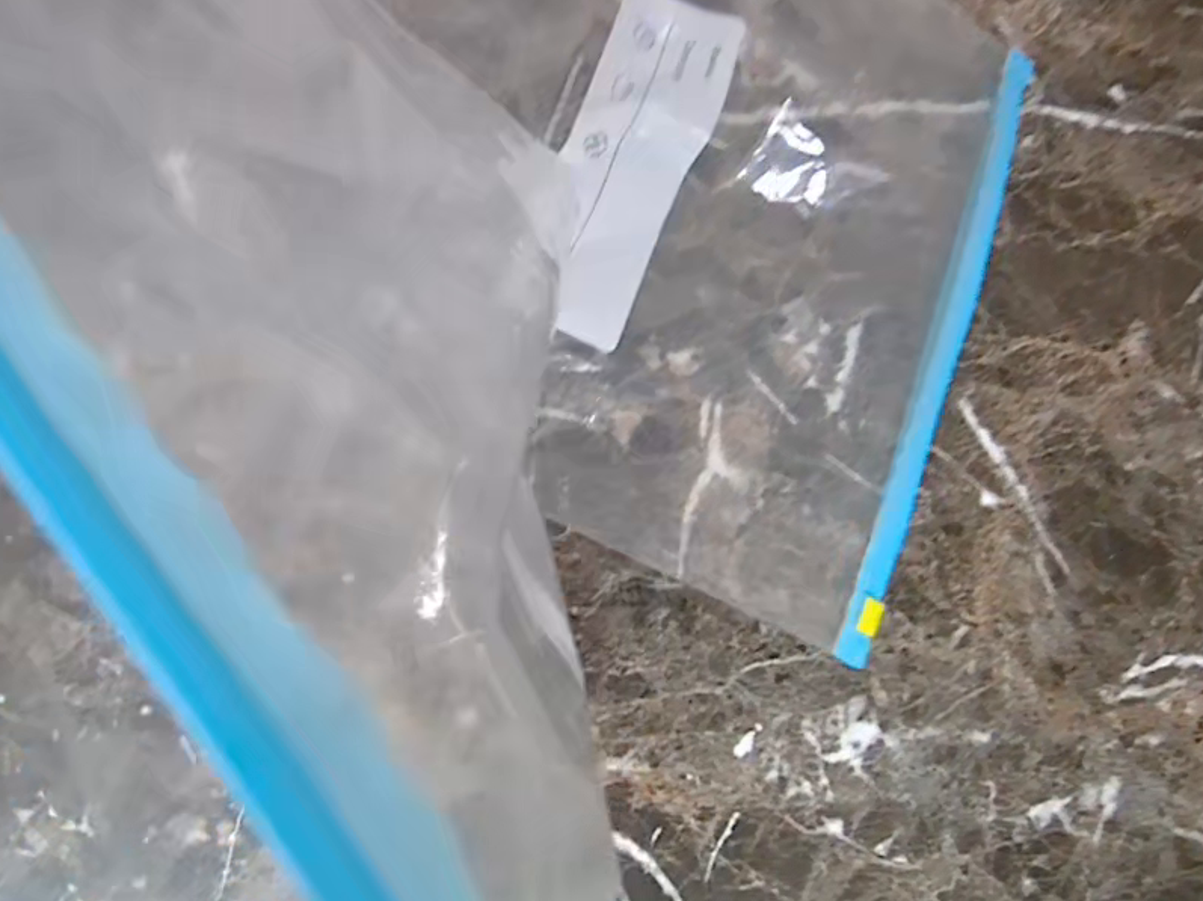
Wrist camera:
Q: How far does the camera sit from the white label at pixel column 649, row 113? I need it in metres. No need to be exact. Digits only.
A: 0.42
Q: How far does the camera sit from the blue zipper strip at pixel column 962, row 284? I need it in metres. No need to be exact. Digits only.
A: 0.44
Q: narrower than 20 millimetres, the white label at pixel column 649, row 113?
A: no
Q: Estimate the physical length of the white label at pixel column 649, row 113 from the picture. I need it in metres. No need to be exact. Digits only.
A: 0.14
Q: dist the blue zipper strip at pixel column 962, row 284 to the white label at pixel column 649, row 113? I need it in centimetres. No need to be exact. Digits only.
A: 15
